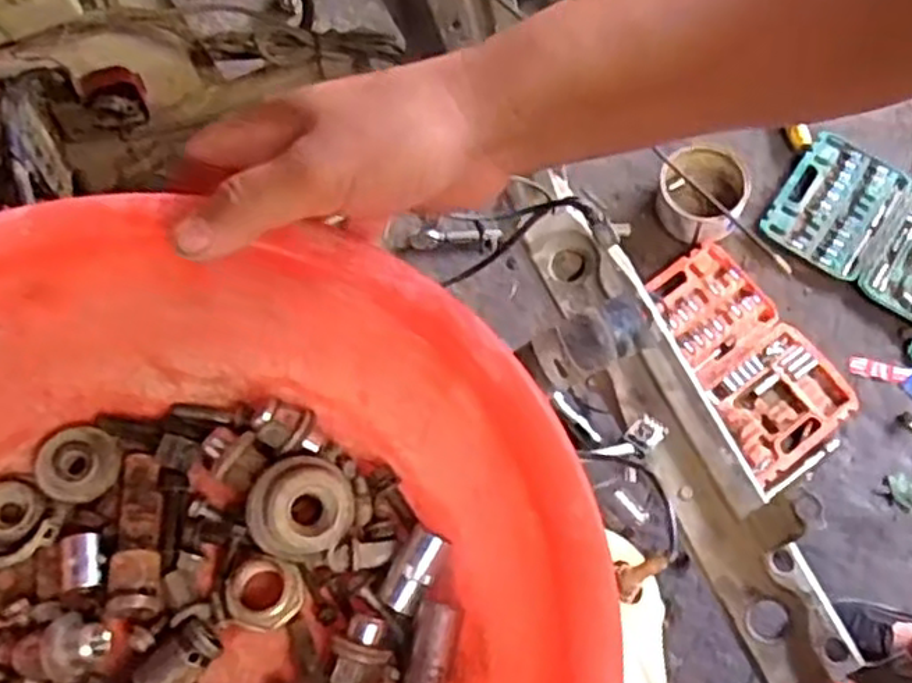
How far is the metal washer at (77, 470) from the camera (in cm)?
41.8
